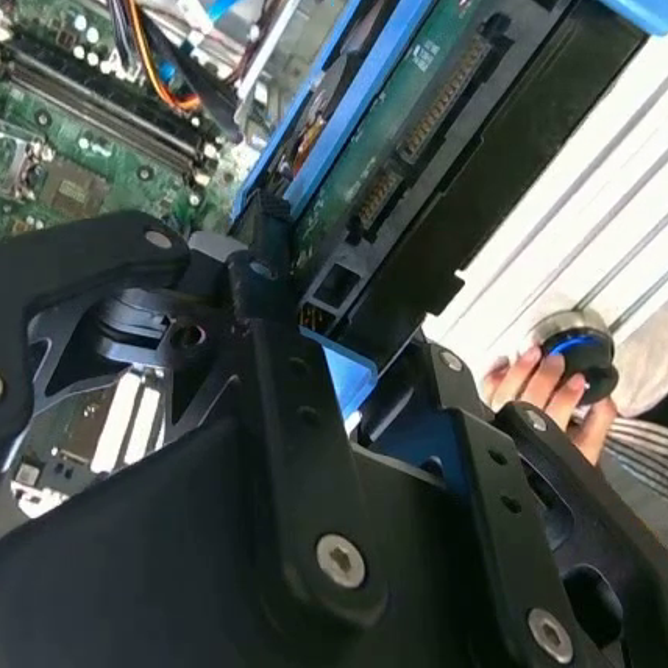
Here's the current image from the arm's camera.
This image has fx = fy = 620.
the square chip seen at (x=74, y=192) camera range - 44.1 centimeters.
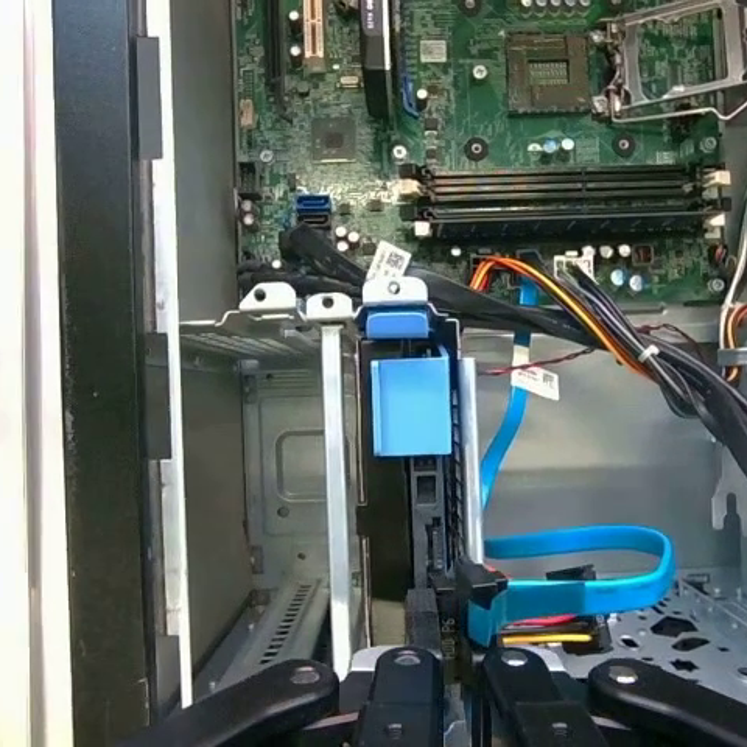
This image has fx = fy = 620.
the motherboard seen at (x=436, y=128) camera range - 31.1 centimeters.
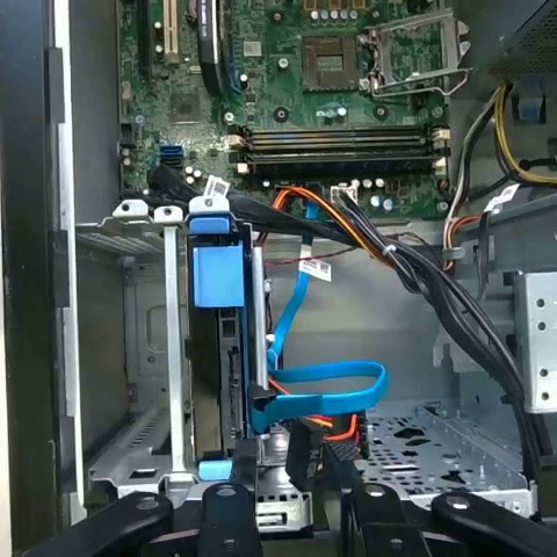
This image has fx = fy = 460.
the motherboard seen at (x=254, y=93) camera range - 34.5 centimeters.
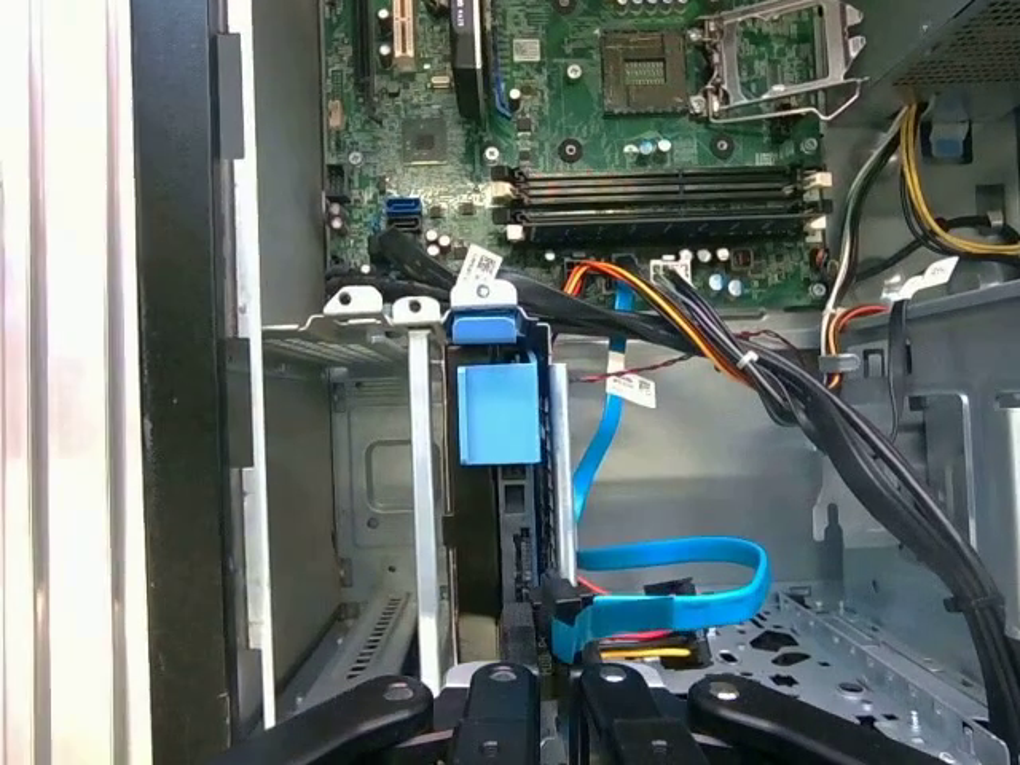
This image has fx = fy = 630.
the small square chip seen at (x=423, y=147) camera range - 31.0 centimeters.
